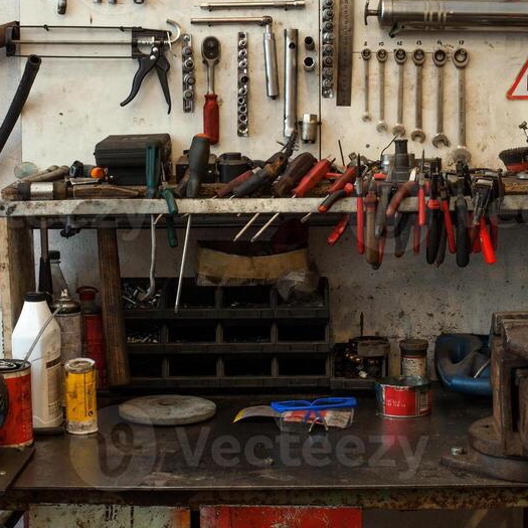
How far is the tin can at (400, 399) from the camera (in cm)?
196.1
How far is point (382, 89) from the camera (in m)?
2.166
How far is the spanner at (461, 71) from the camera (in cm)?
217.0
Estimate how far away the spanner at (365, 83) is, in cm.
216.8
